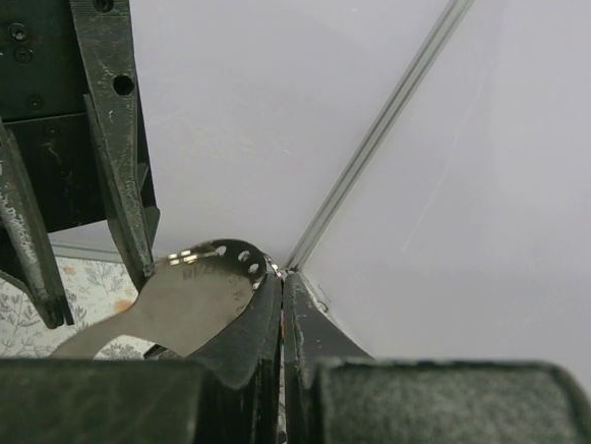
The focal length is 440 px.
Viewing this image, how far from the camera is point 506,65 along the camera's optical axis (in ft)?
2.687

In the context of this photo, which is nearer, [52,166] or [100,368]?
[100,368]

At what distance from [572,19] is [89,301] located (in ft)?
3.007

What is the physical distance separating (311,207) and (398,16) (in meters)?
0.455

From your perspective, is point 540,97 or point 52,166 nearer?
point 52,166

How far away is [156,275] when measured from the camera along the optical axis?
0.146m

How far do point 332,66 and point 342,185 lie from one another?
0.957 feet

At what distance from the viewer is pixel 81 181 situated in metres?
0.189

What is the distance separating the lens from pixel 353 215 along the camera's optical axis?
3.456ft

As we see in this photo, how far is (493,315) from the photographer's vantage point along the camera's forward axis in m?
0.768

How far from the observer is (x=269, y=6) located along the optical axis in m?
0.753

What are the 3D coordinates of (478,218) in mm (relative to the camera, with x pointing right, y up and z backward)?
(337, 6, -816)

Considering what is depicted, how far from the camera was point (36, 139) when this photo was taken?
0.566 ft

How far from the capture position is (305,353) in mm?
80

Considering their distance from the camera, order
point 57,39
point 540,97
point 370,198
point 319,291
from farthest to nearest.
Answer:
point 319,291
point 370,198
point 540,97
point 57,39

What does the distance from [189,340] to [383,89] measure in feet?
3.000

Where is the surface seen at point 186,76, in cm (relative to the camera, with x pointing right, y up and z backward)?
(-18.9, 25.1, -76.0)

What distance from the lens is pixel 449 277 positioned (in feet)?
2.763

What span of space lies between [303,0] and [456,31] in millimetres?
346

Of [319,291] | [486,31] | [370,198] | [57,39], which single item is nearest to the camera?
[57,39]

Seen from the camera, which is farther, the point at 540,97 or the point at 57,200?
the point at 540,97

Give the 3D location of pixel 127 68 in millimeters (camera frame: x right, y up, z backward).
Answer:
(-64, 58, -166)

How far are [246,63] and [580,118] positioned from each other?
56.4cm
